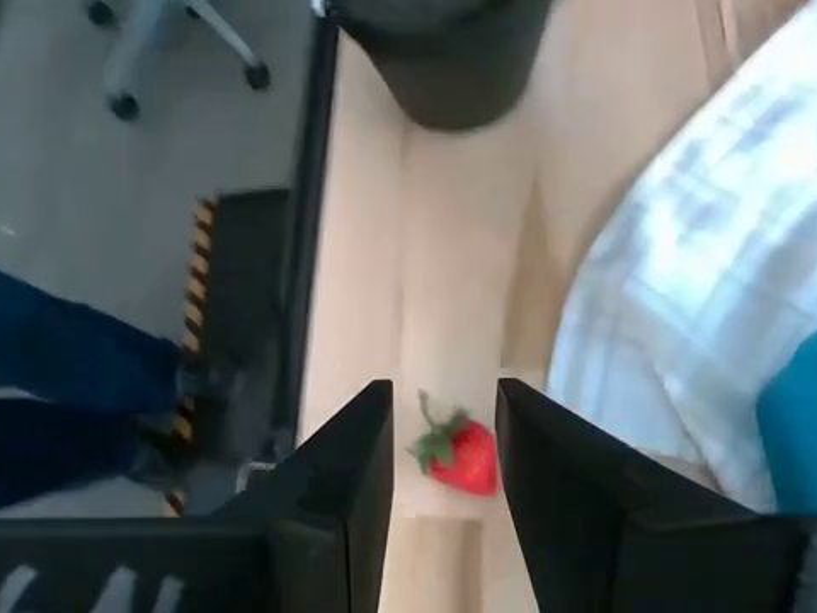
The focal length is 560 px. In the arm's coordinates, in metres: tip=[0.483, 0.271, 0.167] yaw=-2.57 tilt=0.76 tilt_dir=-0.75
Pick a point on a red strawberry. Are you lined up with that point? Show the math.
Red strawberry: at (463, 452)
Spot straight below the gripper: (505, 472)
Error right in the image ≈ -0.015 m
Error up in the image ≈ 0.008 m
Image right, in the arm's axes = (cos(yaw), sin(yaw)) = (cos(-2.57), sin(-2.57)) = (-0.841, -0.541)
Image up, in the arm's axes = (-sin(yaw), cos(yaw)) = (0.541, -0.841)
Move = error right × image right + error up × image up = -0.015 × (-0.841, -0.541) + 0.008 × (0.541, -0.841) = (0.017, 0.001) m
Target = tip + move = (0.483, 0.271) + (0.017, 0.001) = (0.500, 0.272) m
Length of the move = √(0.017² + 0.001²) = 0.017 m
Lined up (within 0.02 m)? 0.017 < 0.02, so yes
